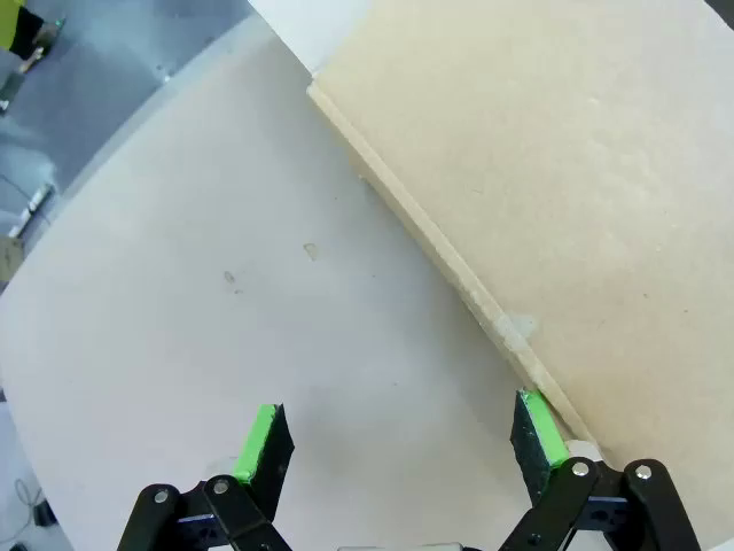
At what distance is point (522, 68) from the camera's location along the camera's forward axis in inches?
4.37

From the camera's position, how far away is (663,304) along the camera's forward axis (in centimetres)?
10.2

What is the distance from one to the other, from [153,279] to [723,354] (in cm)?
33.0

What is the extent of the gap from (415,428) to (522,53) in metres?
0.201

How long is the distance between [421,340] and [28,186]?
7.165 ft

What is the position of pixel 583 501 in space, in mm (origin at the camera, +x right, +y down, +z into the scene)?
(49, 49, 76)

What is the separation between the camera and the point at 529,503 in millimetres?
214

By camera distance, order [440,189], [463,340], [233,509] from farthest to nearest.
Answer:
[463,340] > [440,189] > [233,509]

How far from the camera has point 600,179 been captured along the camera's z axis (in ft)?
0.348

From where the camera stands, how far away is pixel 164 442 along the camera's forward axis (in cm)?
26.6

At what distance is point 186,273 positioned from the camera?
27.7 centimetres

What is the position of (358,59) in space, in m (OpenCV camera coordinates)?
(-0.003, -0.083, 0.141)

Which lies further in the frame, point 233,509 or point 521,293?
point 521,293

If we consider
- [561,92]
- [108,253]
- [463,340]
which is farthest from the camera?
[108,253]

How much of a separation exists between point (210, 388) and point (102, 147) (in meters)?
1.722

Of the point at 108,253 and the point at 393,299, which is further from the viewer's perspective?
the point at 108,253

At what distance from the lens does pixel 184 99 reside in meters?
0.301

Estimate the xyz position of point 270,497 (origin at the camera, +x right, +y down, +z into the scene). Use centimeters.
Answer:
(-2.8, 6.3, 10.7)

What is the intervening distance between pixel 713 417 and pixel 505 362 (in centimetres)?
13.8

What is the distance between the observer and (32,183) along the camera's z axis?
4.973 feet

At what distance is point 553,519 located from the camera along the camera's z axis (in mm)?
72

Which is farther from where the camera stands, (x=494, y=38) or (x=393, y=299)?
(x=393, y=299)

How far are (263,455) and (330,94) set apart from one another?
0.129m
